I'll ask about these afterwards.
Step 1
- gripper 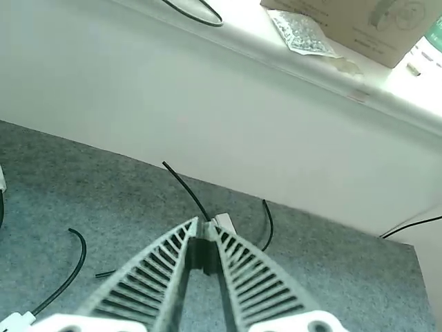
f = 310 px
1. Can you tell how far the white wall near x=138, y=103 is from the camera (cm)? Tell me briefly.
It's roughly 41.0cm from the lens.
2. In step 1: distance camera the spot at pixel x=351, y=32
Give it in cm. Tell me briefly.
Its depth is about 35.9cm.
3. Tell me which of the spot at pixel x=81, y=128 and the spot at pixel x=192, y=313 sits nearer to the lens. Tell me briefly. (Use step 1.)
The spot at pixel x=192, y=313.
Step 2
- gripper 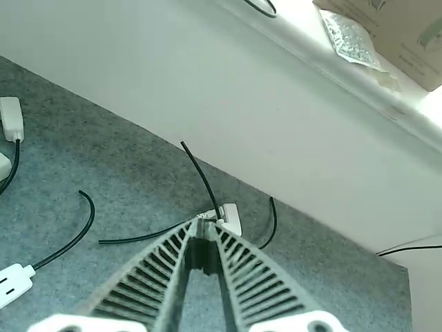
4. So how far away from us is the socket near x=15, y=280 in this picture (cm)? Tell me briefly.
Roughly 29.7cm.
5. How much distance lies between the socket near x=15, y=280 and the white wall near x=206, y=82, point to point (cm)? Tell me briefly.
Approximately 29.5cm.
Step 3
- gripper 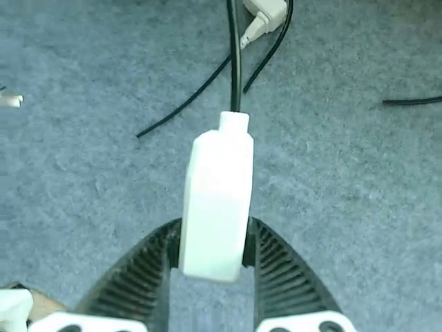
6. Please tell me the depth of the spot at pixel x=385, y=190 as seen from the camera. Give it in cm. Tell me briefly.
Roughly 28.9cm from the viewpoint.
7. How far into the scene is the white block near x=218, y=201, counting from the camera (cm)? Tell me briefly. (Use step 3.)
11.3cm, roughly.
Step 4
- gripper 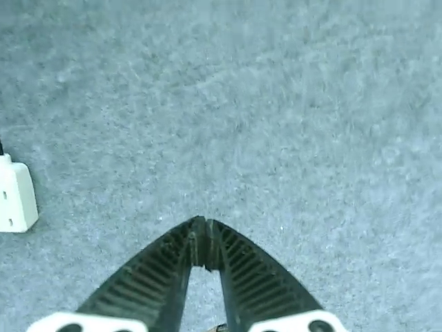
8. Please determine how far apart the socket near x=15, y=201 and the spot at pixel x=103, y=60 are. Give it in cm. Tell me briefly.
Around 11.5cm, point to point.
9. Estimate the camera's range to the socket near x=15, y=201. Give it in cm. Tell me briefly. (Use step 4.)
The socket near x=15, y=201 sits about 21.7cm away.
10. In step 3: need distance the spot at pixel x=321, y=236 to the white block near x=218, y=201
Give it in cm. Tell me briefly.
roughly 20.4cm
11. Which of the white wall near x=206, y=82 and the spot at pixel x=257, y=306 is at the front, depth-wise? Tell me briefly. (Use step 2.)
Going with the spot at pixel x=257, y=306.
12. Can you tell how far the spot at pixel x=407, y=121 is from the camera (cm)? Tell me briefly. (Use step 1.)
Close to 37.9cm.
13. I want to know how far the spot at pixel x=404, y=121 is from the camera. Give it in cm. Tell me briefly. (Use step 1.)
It's 39.5cm away.
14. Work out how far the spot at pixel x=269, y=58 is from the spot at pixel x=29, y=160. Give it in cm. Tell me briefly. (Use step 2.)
My estimate is 31.1cm.
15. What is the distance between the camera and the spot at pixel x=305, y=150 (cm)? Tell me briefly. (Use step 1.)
44.8cm, roughly.
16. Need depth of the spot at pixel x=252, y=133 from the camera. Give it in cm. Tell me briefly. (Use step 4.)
About 22.1cm from the camera.
